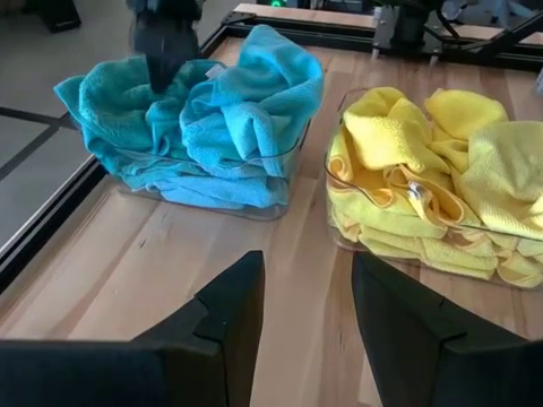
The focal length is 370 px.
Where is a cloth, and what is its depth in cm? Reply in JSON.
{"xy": [197, 141], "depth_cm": 36.3}
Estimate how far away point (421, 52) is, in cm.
66.8
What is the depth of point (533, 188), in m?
0.323
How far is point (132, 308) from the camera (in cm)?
36.1
